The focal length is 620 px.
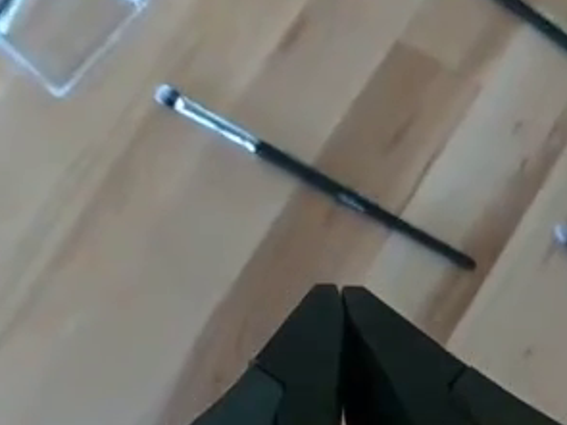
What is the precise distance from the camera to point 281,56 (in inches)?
10.99

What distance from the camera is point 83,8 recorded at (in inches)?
11.24

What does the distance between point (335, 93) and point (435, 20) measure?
57mm

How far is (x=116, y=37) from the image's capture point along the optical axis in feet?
0.927

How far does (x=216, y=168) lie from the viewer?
0.271m

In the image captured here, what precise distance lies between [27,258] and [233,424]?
0.757 ft

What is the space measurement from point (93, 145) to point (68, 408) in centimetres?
11.2

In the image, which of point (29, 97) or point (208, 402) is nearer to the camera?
point (208, 402)

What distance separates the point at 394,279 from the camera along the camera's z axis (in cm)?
26.1

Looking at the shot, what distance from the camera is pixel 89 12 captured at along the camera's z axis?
0.935ft

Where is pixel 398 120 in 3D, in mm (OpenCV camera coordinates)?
(51, -40, 273)

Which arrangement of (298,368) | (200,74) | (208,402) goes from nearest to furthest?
(298,368)
(208,402)
(200,74)

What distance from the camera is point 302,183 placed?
269 mm

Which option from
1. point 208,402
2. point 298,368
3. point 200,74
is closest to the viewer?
point 298,368

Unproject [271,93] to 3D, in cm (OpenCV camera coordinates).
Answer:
(-0.5, -5.3, 27.6)

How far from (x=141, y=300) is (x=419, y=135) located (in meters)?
0.139

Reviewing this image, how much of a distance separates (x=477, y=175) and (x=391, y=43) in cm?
7.1

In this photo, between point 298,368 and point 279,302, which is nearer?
point 298,368

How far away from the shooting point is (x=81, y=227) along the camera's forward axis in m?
0.268

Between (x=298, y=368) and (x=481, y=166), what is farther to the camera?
(x=481, y=166)

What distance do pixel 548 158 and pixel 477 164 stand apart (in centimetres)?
3.1

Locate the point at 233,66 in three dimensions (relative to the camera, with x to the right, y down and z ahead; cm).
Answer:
(-2.2, -6.5, 27.9)

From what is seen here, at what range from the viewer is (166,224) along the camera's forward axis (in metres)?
0.267
